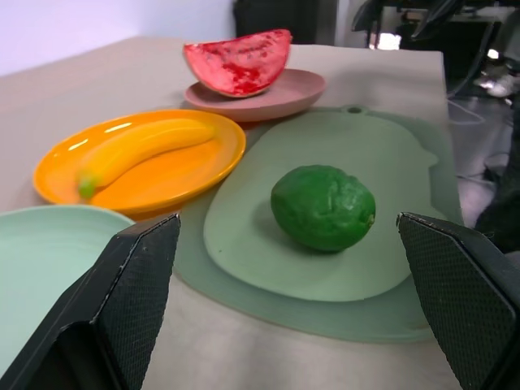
Taking min over x of the image's centre point and the banana, which would be picked, the centre or the object?
1) the centre
2) the object
Answer: 2
Gust hitting the banana on its centre-facing side: would it move right or left in the photo?
1) left
2) right
Answer: 1
